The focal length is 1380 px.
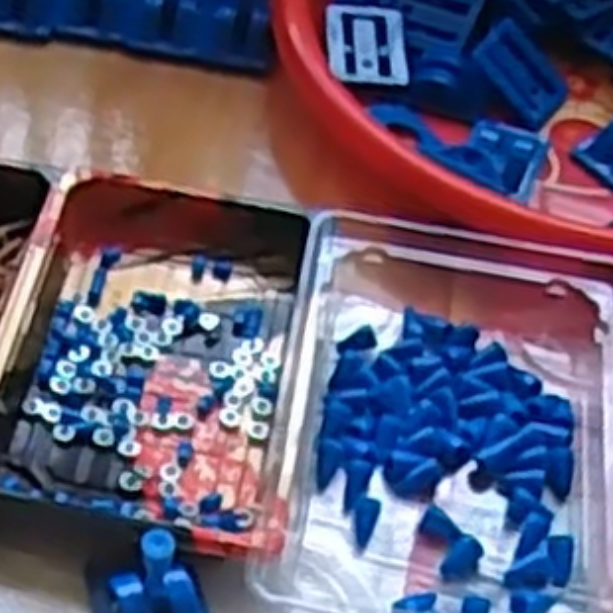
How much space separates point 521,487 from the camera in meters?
0.49

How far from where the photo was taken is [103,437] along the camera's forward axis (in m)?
0.48

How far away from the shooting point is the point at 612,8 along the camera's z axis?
66.1cm

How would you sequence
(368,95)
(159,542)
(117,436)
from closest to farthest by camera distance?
(159,542)
(117,436)
(368,95)

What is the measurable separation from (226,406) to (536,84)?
236 mm

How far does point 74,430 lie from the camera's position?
482 mm

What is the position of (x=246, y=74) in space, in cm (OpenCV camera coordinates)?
(-2.8, -10.6, 62.8)

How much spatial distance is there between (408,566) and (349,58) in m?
0.26

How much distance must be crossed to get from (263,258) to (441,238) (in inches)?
2.84

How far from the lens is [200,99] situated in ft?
2.06

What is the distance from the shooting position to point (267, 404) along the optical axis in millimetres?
503

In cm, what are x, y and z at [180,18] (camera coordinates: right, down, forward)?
(-5.9, -13.5, 64.6)

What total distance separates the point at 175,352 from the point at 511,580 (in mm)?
148

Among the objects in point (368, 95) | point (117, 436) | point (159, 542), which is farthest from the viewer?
point (368, 95)

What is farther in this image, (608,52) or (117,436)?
(608,52)

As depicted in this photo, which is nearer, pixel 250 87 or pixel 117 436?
pixel 117 436

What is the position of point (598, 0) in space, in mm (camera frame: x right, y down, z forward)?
(138, -145, 663)

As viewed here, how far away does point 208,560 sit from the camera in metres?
0.45

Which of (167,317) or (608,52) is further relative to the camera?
(608,52)

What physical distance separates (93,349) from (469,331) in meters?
0.14

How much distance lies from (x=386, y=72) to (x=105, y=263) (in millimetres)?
168

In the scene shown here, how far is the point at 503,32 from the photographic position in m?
0.63

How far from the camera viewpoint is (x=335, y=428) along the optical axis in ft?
1.62
